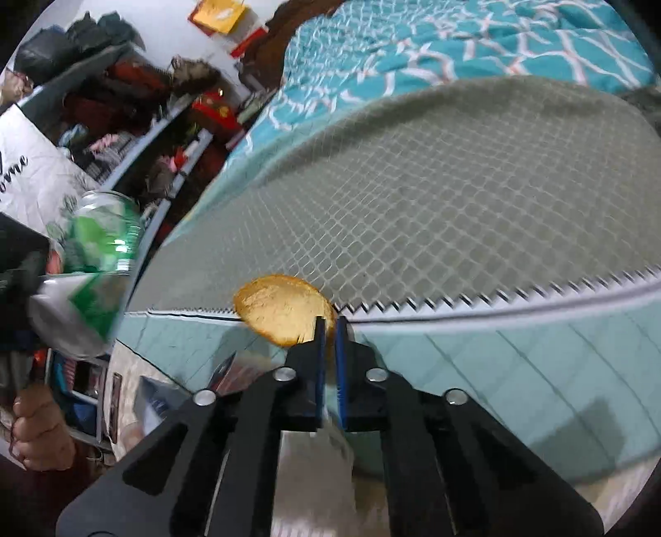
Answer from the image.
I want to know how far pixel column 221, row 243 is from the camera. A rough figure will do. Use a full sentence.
In camera coordinates, pixel column 221, row 243 has a depth of 33 cm.

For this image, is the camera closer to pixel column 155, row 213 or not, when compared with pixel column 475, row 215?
No.

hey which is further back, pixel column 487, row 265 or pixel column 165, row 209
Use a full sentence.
Looking at pixel column 487, row 265 and pixel column 165, row 209, the one further back is pixel column 165, row 209.

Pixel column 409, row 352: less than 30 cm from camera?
Yes.

